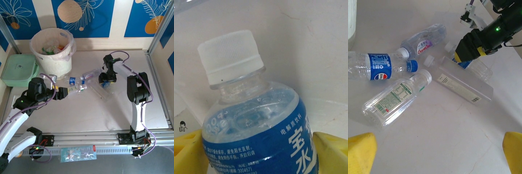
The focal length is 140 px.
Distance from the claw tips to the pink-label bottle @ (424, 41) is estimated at 320 mm.
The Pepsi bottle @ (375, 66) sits 238 mm from the gripper's fingertips.
